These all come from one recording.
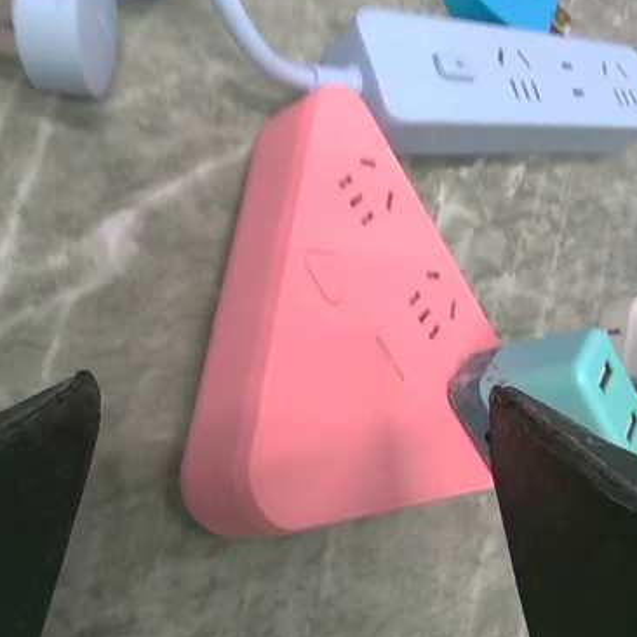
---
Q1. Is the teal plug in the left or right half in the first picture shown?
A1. right

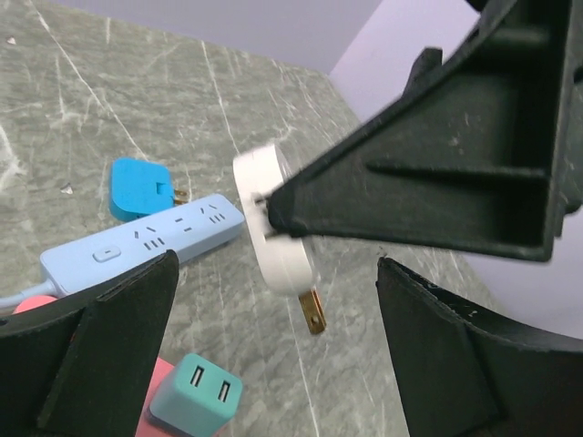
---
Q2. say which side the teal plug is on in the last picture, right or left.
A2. left

